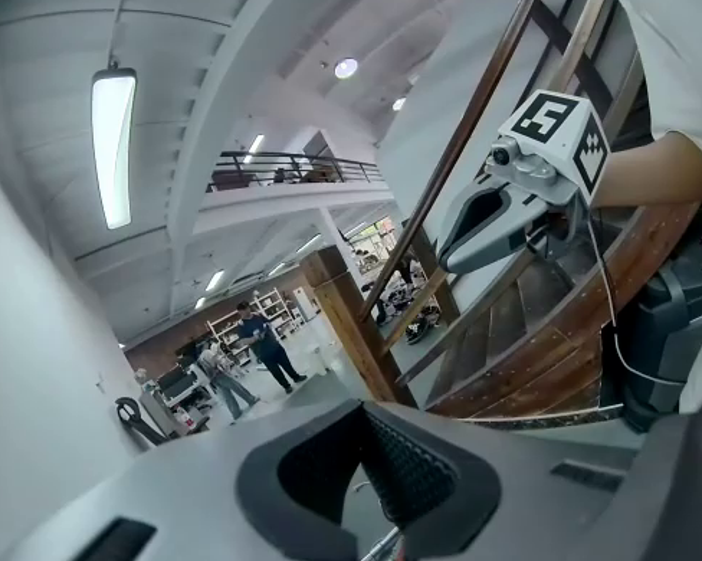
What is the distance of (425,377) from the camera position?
1755 millimetres

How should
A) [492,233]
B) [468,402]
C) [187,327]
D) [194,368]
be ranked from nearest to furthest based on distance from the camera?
[492,233]
[468,402]
[194,368]
[187,327]

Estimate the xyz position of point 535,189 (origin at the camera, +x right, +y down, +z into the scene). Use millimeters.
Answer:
(155, -81, 144)

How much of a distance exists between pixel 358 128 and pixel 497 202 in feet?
25.17

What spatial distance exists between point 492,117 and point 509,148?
2.01 metres

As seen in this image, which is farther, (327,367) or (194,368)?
(194,368)

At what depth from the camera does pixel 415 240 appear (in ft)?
7.05

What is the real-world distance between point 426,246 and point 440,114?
4.103ft

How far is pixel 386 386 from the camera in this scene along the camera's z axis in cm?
105.7

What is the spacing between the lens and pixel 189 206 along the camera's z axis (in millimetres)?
1766

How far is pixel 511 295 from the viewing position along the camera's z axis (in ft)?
4.28

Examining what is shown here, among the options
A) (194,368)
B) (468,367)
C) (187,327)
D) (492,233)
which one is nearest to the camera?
(492,233)

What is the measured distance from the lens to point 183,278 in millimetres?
3566

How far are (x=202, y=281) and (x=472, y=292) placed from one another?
4.62 metres

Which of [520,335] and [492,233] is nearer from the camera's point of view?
[492,233]

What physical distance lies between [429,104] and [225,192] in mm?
2591

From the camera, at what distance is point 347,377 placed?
96.64 inches

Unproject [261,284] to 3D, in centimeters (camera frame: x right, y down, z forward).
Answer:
(-243.7, 7.6, 567.4)

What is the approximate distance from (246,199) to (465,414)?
3.38 meters

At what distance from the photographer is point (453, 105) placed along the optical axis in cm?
148.0

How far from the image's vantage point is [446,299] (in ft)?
7.24

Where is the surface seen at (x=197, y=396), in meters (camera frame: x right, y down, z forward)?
(-3.795, 2.762, 4.277)

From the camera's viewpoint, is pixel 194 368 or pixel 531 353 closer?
pixel 531 353
